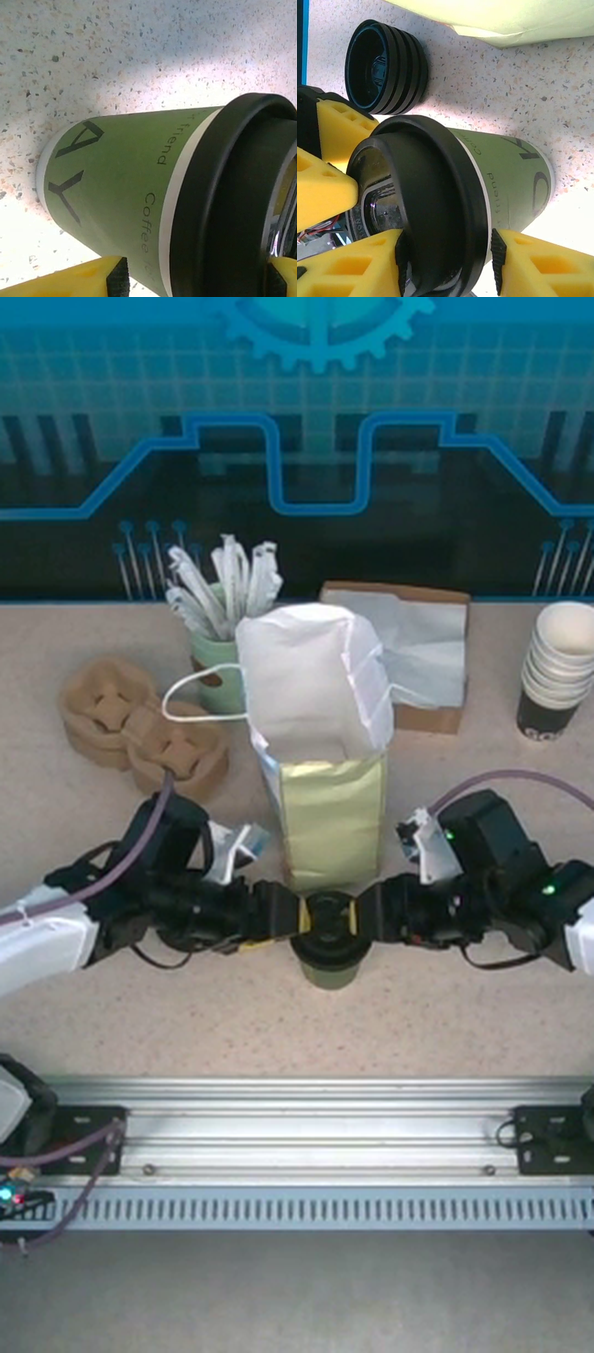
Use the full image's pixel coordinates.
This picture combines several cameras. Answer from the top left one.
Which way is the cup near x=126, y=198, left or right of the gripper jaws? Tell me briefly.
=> For the cup near x=126, y=198, it's left.
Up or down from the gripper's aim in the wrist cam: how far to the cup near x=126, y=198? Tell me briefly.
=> Jog 1.4 cm up.
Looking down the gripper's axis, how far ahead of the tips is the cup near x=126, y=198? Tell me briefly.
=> I'd say 1.8 cm.
